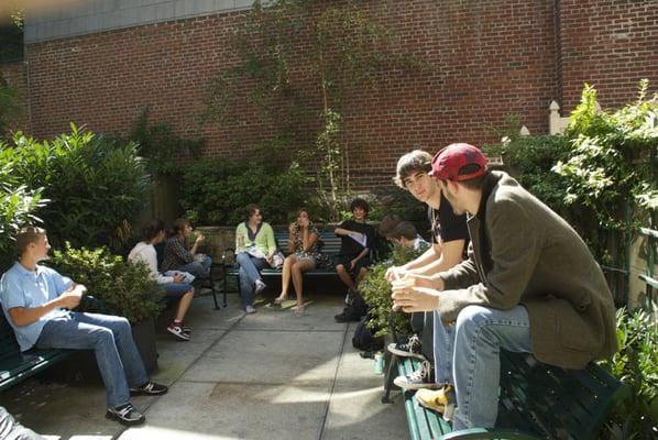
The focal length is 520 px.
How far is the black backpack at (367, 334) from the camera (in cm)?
485.2
